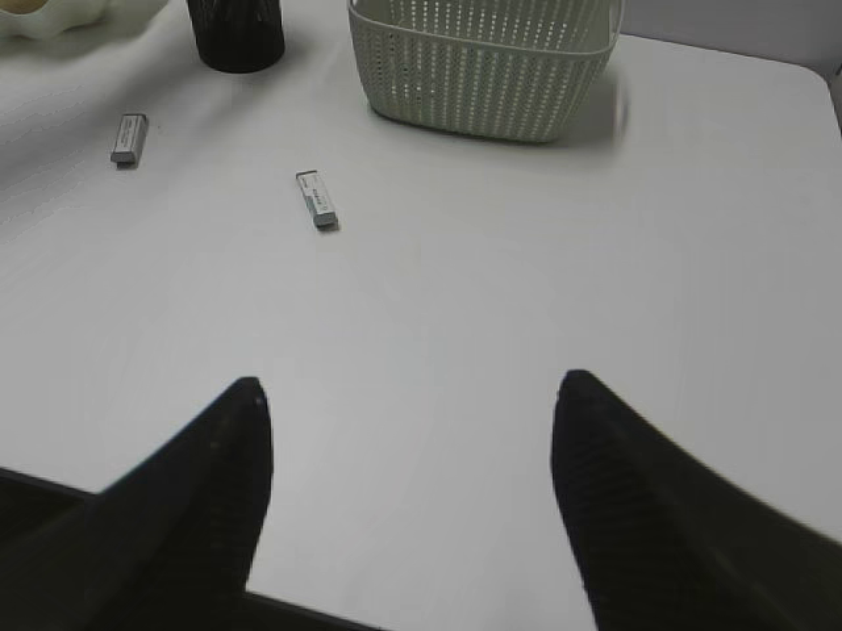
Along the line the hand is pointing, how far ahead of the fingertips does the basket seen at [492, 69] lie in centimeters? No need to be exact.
40 centimetres from the fingertips.
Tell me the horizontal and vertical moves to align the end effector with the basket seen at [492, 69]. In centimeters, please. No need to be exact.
Approximately 6 centimetres to the right and 3 centimetres up.
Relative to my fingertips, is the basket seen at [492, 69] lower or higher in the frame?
The basket seen at [492, 69] is higher in the frame.
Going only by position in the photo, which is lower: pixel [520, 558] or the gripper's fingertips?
Pixel [520, 558] is lower in the photo.
